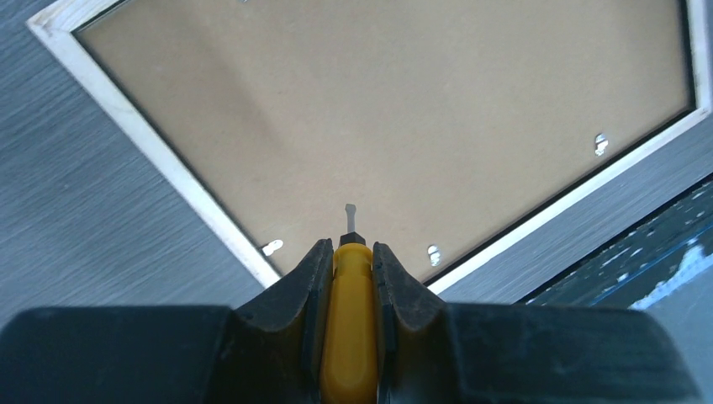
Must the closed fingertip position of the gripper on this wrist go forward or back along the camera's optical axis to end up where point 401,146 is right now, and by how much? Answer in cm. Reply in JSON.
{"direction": "forward", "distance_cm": 14.4}

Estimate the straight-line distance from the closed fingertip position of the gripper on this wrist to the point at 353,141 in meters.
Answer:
0.149

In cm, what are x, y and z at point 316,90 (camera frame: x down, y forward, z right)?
(-8.3, 26.4, -2.9)

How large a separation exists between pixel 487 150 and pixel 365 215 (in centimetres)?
12.0

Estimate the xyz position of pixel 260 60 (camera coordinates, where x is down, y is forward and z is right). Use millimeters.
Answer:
(-100, 250, -67)

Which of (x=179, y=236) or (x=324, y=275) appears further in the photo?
(x=179, y=236)

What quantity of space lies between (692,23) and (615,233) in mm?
210

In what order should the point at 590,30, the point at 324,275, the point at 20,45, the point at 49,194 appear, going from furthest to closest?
the point at 590,30
the point at 49,194
the point at 20,45
the point at 324,275

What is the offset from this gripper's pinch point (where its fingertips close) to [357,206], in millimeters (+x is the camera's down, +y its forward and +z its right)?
(-16, 155, 4)

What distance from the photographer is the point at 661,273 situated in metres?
0.442

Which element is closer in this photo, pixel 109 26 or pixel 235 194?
pixel 109 26

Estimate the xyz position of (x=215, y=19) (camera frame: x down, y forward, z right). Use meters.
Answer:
(-0.121, 0.237, -0.093)

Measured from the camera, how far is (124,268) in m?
0.286

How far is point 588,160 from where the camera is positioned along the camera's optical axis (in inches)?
13.55

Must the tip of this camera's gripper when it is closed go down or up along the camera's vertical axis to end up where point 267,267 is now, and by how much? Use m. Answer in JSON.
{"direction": "down", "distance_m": 0.035}

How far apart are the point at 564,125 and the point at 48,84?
39.6cm

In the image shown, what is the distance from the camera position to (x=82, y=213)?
26.4cm

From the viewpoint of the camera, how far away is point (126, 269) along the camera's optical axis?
0.287 meters

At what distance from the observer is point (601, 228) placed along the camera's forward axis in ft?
1.296

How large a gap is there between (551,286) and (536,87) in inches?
9.04

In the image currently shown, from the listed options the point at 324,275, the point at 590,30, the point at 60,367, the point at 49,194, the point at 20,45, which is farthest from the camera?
the point at 590,30

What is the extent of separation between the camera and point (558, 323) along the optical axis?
1.30 inches

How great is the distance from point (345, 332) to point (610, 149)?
362mm

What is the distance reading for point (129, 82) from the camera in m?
0.241

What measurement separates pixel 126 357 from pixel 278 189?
10.28 inches

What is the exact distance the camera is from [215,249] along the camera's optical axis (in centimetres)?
29.9

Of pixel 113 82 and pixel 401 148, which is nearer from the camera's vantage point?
pixel 113 82
